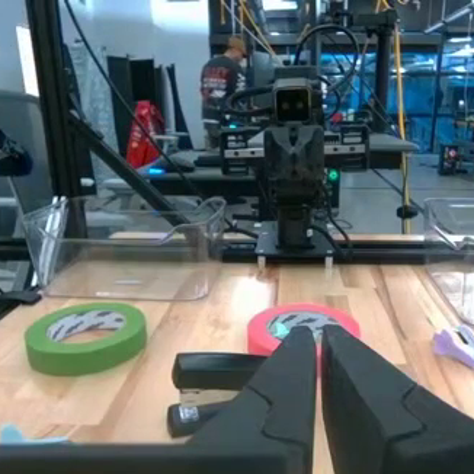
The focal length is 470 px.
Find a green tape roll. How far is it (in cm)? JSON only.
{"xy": [60, 358], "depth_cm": 44.9}
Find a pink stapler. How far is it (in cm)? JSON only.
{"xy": [457, 343], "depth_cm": 48.0}
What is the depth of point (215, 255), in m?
0.73
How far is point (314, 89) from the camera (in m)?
0.60
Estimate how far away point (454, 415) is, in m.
0.07
